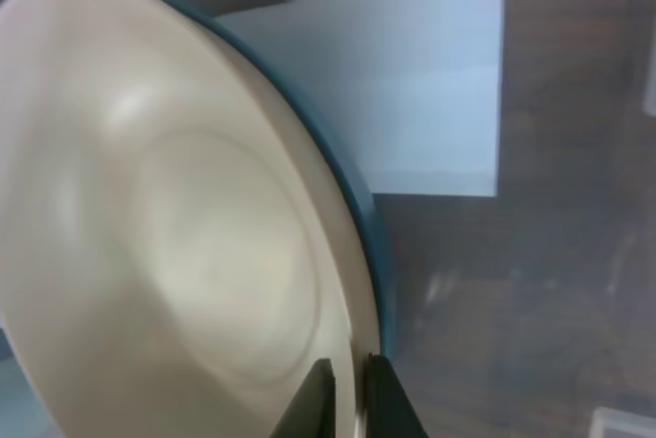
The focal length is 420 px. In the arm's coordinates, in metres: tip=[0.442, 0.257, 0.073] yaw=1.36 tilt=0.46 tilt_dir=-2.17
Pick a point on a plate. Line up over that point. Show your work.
Plate: at (174, 266)
Spot straight below the gripper: (424, 270)
Offset right in the image ≈ -0.123 m
Offset up in the image ≈ -0.014 m
Image right, in the arm's axes = (cos(yaw), sin(yaw)) = (cos(1.36), sin(1.36)) = (0.209, 0.978)
Image up, in the arm's axes = (-sin(yaw), cos(yaw)) = (-0.978, 0.209)
Move = offset right * image right + offset up * image up = -0.123 * (0.209, 0.978) + (-0.014) * (-0.978, 0.209) = (-0.012, -0.123) m
New position = tip + move = (0.442, 0.257) + (-0.012, -0.123) = (0.430, 0.134) m
Distance to move = sqrt((-0.012)^2 + (-0.123)^2) = 0.124 m
Already lined up (within 0.02 m)? 0.124 >= 0.02, so no
